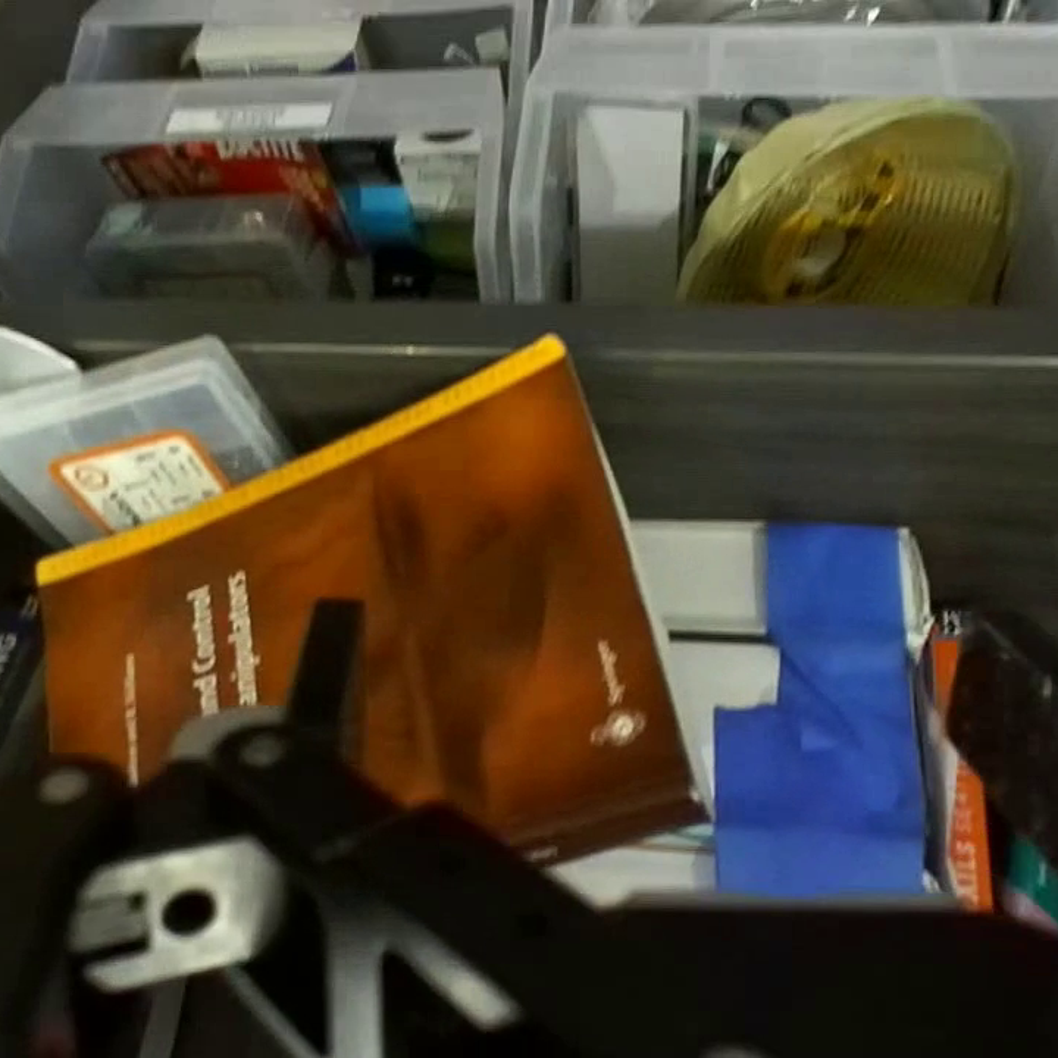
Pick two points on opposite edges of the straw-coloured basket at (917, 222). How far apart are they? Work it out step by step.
Physical size ≈ 14.9 cm
Edges: (714, 199), (1014, 204)
Apparent size = √((1014 - 714)² + (204 - 199)²) = 300 px
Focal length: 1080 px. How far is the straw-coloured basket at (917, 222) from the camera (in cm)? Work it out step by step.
Depth = focal length · physical size / apparent size = 1080 · 14.9 / 300 = 53.6 cm
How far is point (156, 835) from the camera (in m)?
0.109
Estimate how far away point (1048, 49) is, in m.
0.500
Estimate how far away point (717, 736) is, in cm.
37.3
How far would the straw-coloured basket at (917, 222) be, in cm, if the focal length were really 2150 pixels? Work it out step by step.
Depth = focal length · physical size / apparent size = 2150 · 14.9 / 300 = 106.8 cm
